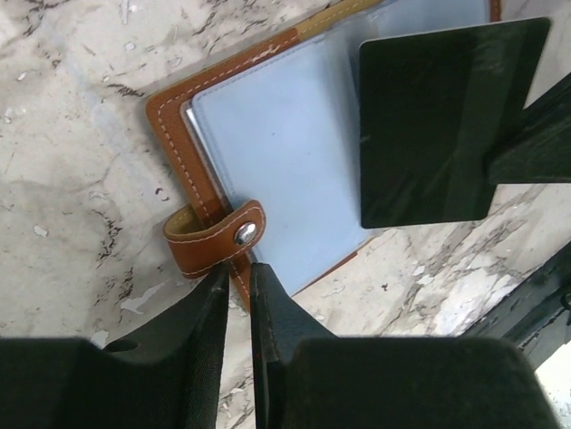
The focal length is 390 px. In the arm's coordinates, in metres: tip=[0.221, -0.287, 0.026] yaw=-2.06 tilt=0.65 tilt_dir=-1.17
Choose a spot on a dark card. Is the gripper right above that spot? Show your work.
Dark card: at (442, 127)
Spot straight below the gripper: (225, 256)
Offset right in the picture ≈ 0.072 m
Offset up in the picture ≈ 0.053 m
Picture right, in the arm's axes = (cos(yaw), sin(yaw)) = (cos(-2.06), sin(-2.06)) = (-0.470, -0.883)
Picture up, in the arm's axes = (-sin(yaw), cos(yaw)) = (0.883, -0.470)
Move = offset right × picture right + offset up × picture up = 0.072 × (-0.470, -0.883) + 0.053 × (0.883, -0.470) = (0.013, -0.088) m
New position = tip + move = (0.221, -0.287) + (0.013, -0.088) = (0.234, -0.375) m
Length of the move = √(0.013² + (-0.088)²) = 0.089 m
Lined up (within 0.02 m)? 0.089 ≥ 0.02, so no
